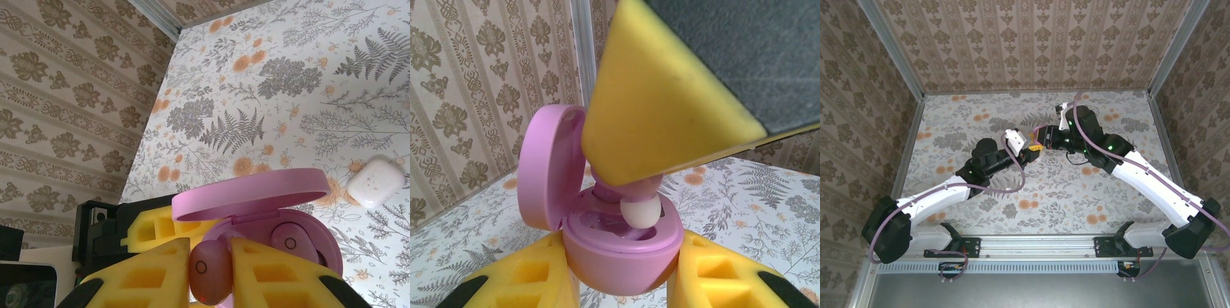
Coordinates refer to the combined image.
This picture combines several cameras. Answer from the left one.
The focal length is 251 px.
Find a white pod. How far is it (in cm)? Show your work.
Pixel: (377, 183)
Opposite edges: (357, 201), (395, 165)
Apparent size = √((395 − 357)² + (201 − 165)²) = 52 px
Actual size ≈ 6.2 cm
Distance from the camera = focal length × actual size ÷ apparent size = 251 × 6.2 ÷ 52 = 29.9 cm
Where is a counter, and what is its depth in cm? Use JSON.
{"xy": [307, 96], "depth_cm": 42.1}
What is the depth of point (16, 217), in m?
0.576
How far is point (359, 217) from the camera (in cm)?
32.0
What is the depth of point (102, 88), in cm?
68.3
